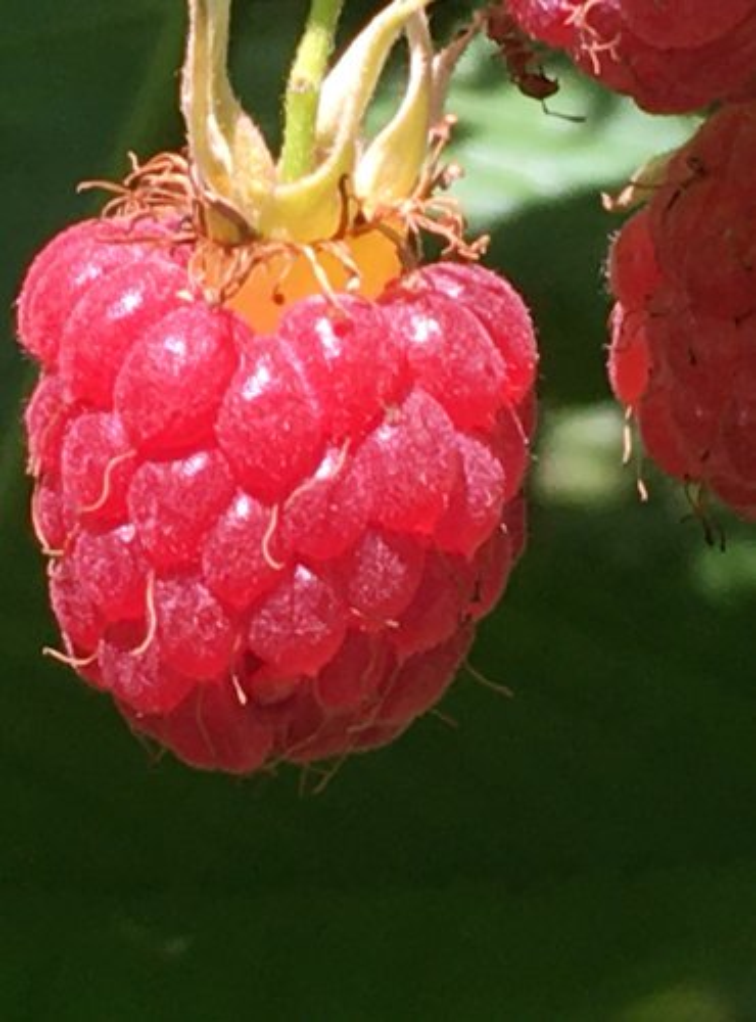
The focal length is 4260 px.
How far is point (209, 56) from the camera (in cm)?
15.5
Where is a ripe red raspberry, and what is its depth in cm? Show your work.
Pixel: (272, 491)
Opposite edges: (27, 279), (460, 659)
Apparent size = √((460 - 27)² + (659 - 279)²) = 576 px
Physical size ≈ 2.1 cm
Distance from the camera = focal length · physical size / apparent size = 4260 · 2.1 / 576 = 15.5 cm
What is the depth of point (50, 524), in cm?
16.0
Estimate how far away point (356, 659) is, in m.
0.159
